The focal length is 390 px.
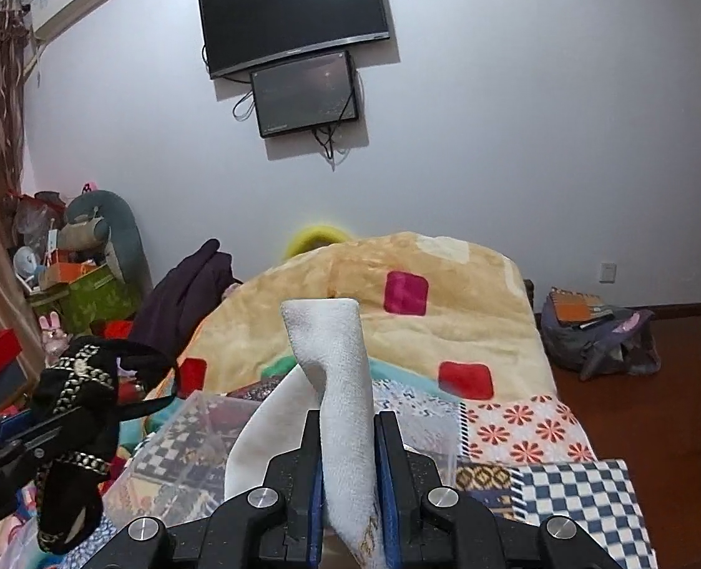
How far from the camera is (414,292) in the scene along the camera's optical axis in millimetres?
752

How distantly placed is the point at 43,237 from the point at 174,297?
1.37 m

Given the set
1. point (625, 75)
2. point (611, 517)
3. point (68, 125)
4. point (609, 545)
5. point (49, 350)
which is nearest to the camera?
point (609, 545)

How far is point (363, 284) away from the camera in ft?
2.53

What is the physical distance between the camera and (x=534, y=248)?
1.51 m

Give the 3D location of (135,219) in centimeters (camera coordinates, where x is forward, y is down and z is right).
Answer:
(170.7, -35.1, -106.6)

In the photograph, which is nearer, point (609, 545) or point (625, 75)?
point (609, 545)

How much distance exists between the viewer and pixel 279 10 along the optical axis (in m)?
1.21

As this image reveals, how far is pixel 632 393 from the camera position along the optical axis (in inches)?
42.80

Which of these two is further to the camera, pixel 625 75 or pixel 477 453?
pixel 625 75

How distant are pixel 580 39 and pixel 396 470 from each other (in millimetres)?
1763

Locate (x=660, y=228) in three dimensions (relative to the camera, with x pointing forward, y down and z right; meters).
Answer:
(1.351, -0.314, 1.424)

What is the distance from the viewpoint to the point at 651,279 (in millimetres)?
1444

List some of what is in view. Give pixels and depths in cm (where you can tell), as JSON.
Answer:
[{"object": "white cloth", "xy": [342, 415], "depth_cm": 9.5}, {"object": "heaped yellow blanket", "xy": [419, 304], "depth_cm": 74.2}, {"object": "patchwork cover", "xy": [575, 478], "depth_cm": 28.6}, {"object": "backpack", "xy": [594, 335], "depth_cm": 117.1}, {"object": "clear plastic box", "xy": [194, 447]}]

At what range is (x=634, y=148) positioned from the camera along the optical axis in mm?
1255

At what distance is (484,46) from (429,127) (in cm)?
42.2

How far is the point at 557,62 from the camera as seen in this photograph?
119.7 centimetres

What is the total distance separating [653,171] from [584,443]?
154.3 cm
